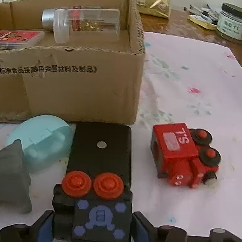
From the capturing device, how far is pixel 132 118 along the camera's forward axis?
215mm

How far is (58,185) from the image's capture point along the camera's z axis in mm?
132

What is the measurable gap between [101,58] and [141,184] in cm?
10.1

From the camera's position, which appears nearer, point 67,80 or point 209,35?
point 67,80

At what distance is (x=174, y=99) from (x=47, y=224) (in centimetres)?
20.3

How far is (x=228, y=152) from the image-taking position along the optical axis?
0.22 metres

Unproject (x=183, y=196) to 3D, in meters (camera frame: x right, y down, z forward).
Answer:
(0.050, 0.058, 0.175)

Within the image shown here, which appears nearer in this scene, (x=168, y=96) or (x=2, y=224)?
(x=2, y=224)

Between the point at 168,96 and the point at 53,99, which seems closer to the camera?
the point at 53,99

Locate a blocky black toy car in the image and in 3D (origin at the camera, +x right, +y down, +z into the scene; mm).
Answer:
(94, 217), at (-13, 51, 118)

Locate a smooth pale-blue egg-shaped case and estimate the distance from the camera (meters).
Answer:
(42, 140), 0.177 meters

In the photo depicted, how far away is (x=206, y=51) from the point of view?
393mm

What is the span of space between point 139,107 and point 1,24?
0.31m

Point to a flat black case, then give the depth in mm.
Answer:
(102, 140), 200 mm

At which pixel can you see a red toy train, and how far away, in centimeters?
(182, 157), 17.2 centimeters

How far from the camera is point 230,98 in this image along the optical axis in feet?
0.95

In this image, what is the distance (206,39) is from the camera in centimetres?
45.2

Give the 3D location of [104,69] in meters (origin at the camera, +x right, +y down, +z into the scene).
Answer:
(-0.012, -0.040, 0.179)

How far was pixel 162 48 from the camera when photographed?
37.1 cm

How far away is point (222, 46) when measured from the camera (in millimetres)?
425

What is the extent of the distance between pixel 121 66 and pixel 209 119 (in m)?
0.12
